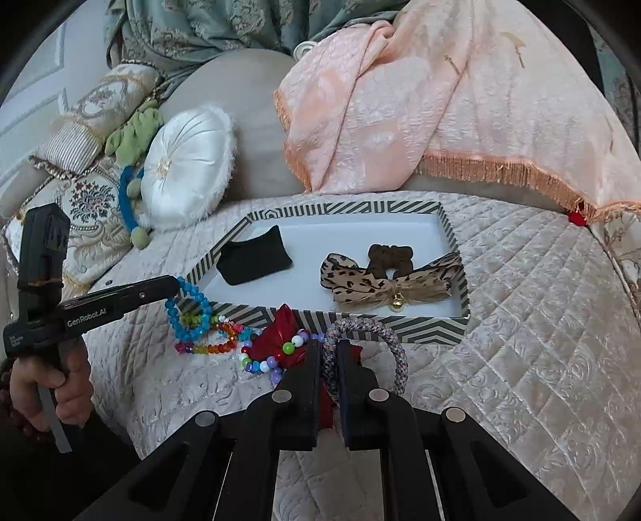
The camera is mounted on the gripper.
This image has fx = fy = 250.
<question>Tell me the distance between the camera and the spot at (272, 324). (in m) Digits only.</question>
<answer>0.214</answer>
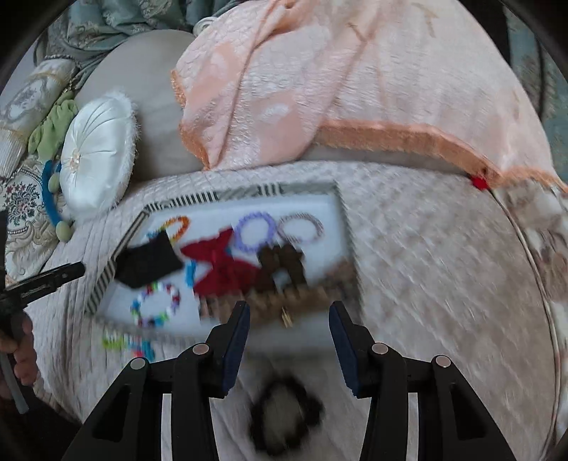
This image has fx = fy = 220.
<question>Tell me the distance between the camera and the spot at (295, 173). (in m) Digits only.</question>
<answer>0.389</answer>
